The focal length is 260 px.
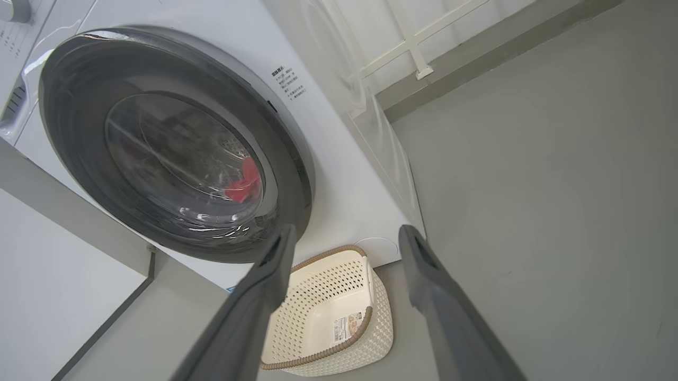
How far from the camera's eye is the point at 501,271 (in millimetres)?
511

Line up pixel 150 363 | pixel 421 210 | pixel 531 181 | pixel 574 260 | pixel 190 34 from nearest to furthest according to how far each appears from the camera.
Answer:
pixel 190 34 < pixel 574 260 < pixel 531 181 < pixel 421 210 < pixel 150 363

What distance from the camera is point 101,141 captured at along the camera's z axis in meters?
0.456

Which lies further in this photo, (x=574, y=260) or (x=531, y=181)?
(x=531, y=181)

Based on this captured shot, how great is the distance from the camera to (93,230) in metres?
1.688

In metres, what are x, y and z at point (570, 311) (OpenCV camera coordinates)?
(0.377, 0.160, 0.406)

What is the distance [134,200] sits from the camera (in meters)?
0.555

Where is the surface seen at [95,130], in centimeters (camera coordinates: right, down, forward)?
(-41.8, -14.2, 43.6)

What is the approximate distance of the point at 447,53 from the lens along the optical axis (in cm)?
122.2

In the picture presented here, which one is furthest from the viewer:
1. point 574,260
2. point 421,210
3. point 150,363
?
point 150,363

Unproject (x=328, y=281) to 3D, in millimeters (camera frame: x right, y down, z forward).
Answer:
(-25, 179, 675)

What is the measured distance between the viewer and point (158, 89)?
0.374m

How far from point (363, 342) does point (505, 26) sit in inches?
53.27

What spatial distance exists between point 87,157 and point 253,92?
367 millimetres

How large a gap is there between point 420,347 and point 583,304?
0.282m

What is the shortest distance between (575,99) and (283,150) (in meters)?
0.810

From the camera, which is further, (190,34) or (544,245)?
(544,245)

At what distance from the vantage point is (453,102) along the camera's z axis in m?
1.027

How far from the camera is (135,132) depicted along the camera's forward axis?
0.482 metres

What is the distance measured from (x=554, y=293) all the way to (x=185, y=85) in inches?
26.27

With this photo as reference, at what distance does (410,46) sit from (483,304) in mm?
1111

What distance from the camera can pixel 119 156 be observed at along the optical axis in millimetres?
497

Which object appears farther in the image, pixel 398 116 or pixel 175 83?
pixel 398 116
